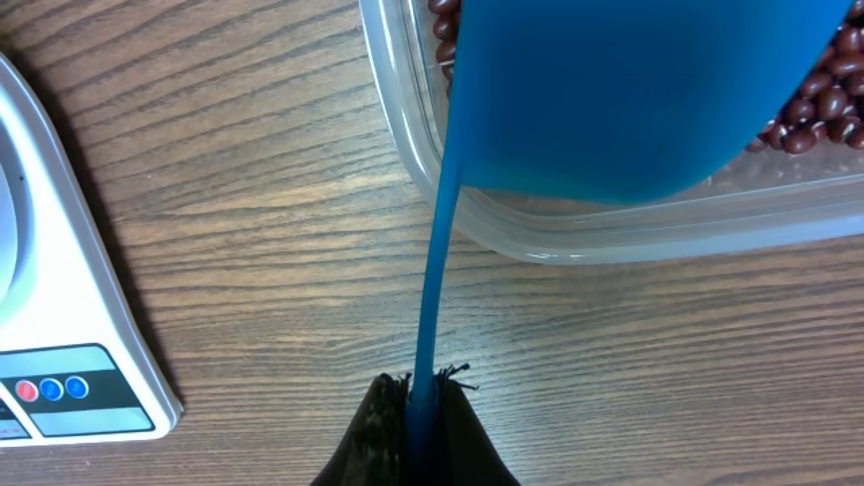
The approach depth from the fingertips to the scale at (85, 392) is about 0.08 m.
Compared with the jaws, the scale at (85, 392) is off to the left.
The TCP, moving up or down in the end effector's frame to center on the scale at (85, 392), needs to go 0.08 m down.
